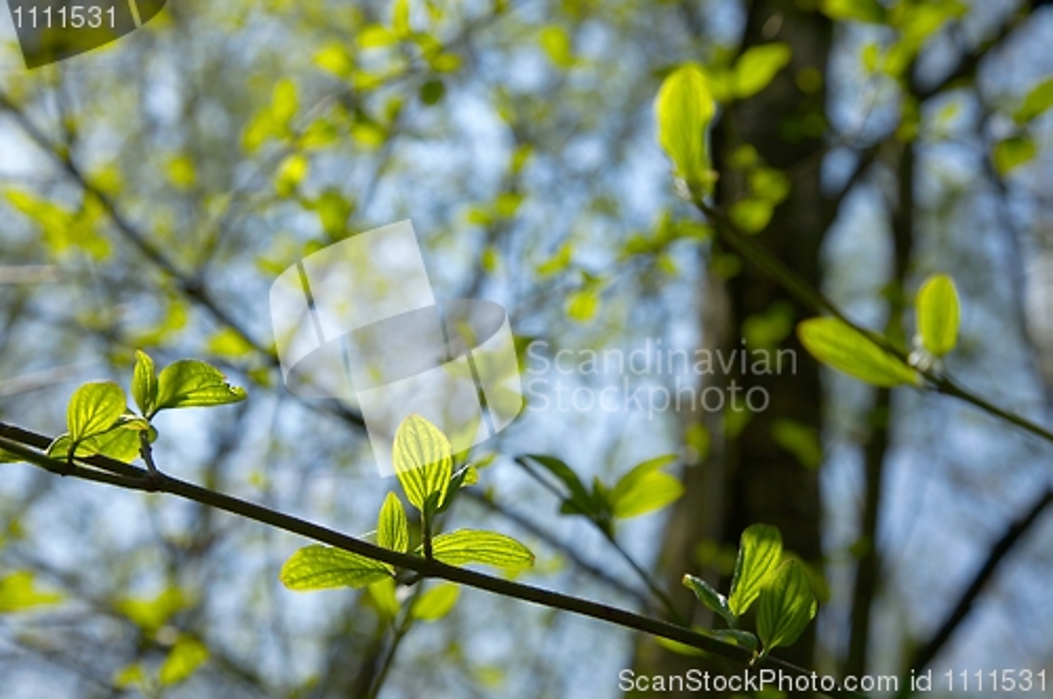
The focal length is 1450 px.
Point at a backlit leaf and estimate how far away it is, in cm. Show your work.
Position in the image: (331, 569)
Endpoints: (283, 569), (390, 569)
Span in pixels = 390 - 283 = 107 px
Physical span ≈ 2.2 cm
Depth = focal length × physical span / span in pixels = 1450 × 2.2 / 107 = 29.8 cm
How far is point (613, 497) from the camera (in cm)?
40.7
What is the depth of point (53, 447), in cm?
27.7
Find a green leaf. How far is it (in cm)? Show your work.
Position in the image: (685, 123)
Endpoints: (683, 66), (691, 186)
Span in pixels = √((691 - 683)² + (186 - 66)²) = 120 px
Physical span ≈ 3.3 cm
Depth = focal length × physical span / span in pixels = 1450 × 3.3 / 120 = 39.9 cm
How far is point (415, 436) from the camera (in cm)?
30.2
